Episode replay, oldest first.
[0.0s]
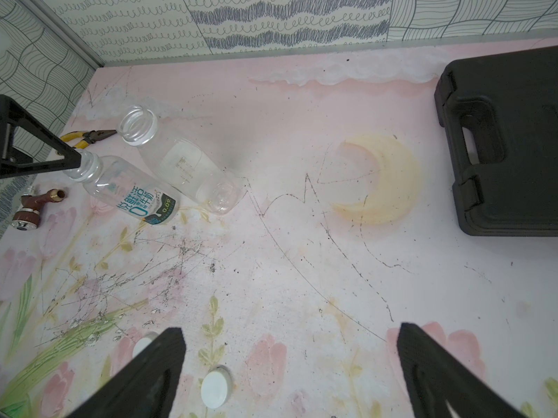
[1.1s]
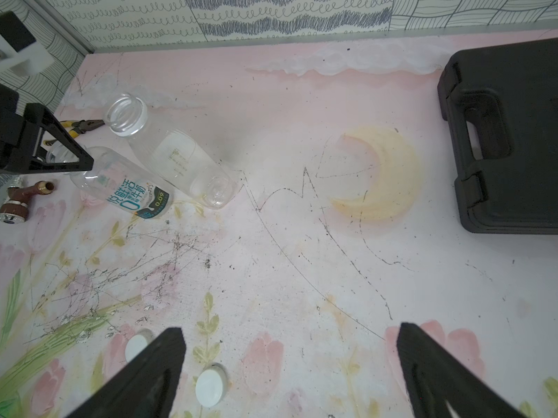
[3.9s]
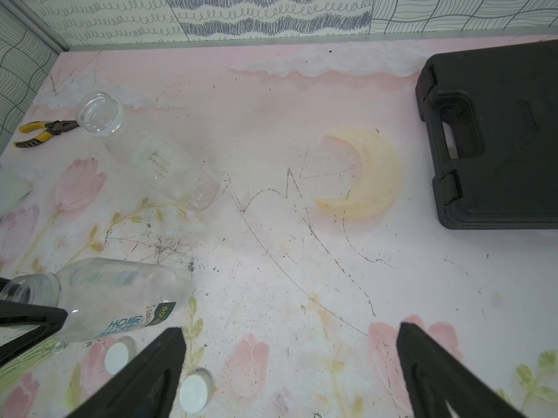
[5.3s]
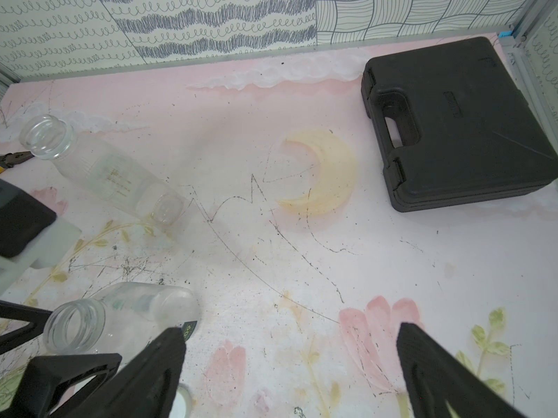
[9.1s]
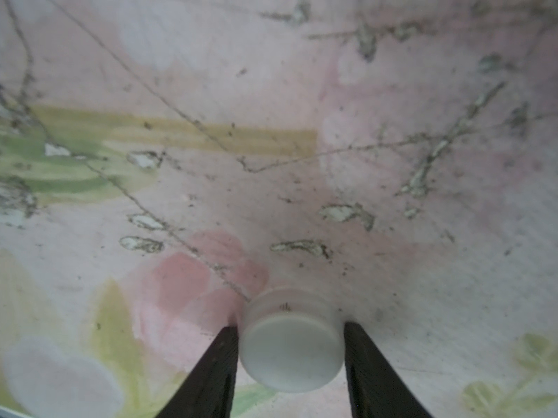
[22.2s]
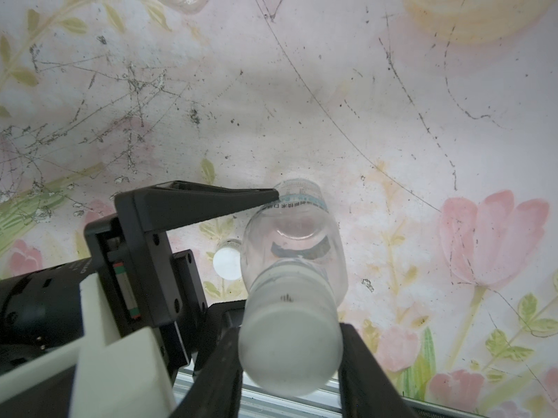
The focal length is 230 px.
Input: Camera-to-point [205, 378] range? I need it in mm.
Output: 69 millimeters
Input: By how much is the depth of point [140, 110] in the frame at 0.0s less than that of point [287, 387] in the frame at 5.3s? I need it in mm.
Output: 41 millimeters
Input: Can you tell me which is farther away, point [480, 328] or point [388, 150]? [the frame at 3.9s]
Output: point [388, 150]
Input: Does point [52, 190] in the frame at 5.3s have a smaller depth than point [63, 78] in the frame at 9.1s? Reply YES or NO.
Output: NO
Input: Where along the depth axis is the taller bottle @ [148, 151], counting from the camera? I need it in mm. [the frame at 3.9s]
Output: 265 millimeters
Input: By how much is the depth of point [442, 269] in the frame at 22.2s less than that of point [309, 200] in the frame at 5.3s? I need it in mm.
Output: 121 millimeters
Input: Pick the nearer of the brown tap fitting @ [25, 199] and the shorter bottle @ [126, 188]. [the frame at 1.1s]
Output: the shorter bottle
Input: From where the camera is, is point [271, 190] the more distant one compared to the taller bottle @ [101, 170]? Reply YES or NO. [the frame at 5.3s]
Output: YES
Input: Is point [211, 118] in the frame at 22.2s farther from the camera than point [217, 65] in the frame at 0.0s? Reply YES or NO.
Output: NO
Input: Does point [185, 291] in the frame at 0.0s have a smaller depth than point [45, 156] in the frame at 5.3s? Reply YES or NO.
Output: NO
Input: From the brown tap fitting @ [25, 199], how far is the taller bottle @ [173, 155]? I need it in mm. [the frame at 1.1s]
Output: 468 millimeters
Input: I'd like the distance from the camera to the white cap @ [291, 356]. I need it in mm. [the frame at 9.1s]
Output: 85 millimeters
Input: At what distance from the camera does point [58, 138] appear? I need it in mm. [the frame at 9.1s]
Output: 74 millimeters
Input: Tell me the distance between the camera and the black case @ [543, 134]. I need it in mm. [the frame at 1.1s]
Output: 252 millimeters
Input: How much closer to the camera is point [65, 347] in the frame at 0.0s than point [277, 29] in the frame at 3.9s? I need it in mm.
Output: 84 millimeters
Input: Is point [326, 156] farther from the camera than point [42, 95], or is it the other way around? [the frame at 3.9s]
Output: point [42, 95]
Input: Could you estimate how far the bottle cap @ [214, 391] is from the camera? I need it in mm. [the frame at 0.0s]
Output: 317 millimeters
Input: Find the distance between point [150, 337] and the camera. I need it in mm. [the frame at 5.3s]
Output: 270 millimeters
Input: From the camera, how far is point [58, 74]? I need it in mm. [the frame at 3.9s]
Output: 602 millimeters
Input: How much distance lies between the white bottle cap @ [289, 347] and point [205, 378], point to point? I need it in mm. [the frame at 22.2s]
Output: 29 millimeters
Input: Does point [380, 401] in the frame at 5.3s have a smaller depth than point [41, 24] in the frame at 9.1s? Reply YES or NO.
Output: NO
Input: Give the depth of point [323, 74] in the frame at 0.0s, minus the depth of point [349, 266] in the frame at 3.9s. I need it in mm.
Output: 139 millimeters
